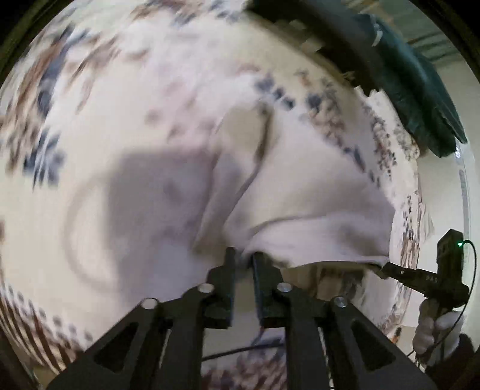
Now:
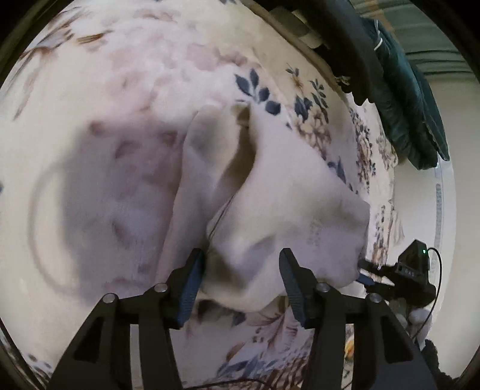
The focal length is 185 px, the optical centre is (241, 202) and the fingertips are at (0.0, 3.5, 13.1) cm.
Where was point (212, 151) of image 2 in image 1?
[239, 142]
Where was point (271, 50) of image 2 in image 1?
[281, 56]
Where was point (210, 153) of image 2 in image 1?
[237, 144]
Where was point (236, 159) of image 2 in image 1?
[258, 147]
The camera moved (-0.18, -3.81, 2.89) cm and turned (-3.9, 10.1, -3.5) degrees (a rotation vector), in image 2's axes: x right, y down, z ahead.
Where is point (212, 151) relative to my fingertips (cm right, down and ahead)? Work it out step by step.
Match in image 1: (239, 142)
Lens distortion: too large to triangulate
Depth by eye ≈ 13.3 cm
Right of the camera ≈ -2.2 cm
Down from the camera ≈ -3.8 cm
Offset = (right, down, depth) - fingertips = (-2.2, -3.8, 13.3) - (0.0, 3.5, 13.1) = (-2.2, -7.3, 0.2) cm
Is that point where the fingertips would close? no
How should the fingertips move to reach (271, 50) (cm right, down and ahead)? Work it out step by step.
Match in image 1: (281, 56)
Lens distortion: too large to triangulate
Depth by eye ≈ 18.6 cm
Right of the camera ≈ 4.0 cm
Down from the camera ≈ -20.9 cm
Offset = (right, down, depth) - fingertips = (4.0, -20.9, 18.6) - (0.0, 3.5, 13.1) = (4.0, -24.4, 5.5) cm
Is that point where the fingertips would close? no
